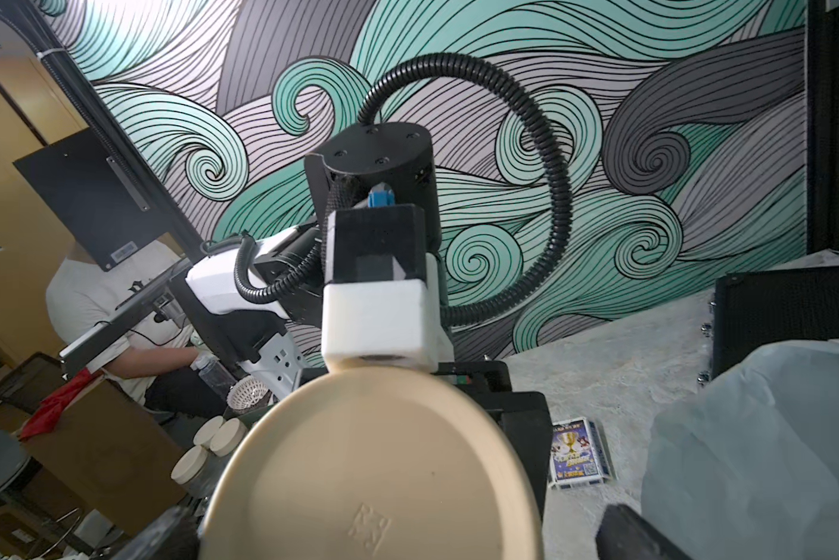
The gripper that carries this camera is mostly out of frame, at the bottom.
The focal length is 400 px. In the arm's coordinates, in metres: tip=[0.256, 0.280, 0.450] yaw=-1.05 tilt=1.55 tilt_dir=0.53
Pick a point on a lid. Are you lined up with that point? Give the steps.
Lid: pixel (371, 553)
Going straight down, the gripper lands at: (394, 529)
Error right in the picture ≈ -0.004 m
Error up in the picture ≈ -0.006 m
Picture right, in the arm's axes = (cos(yaw), sin(yaw)) = (cos(-1.05), sin(-1.05)) = (0.498, -0.867)
Picture up, in the arm's axes = (-sin(yaw), cos(yaw)) = (0.867, 0.498)
Move = error right × picture right + error up × picture up = -0.004 × (0.498, -0.867) + (-0.006) × (0.867, 0.498) = (-0.007, 0.000) m
Goal = tip + move = (0.256, 0.280) + (-0.007, 0.000) = (0.249, 0.280) m
Length of the move = √((-0.007)² + 0.000²) = 0.007 m
Lined up (within 0.02 m)? 0.007 < 0.02, so yes
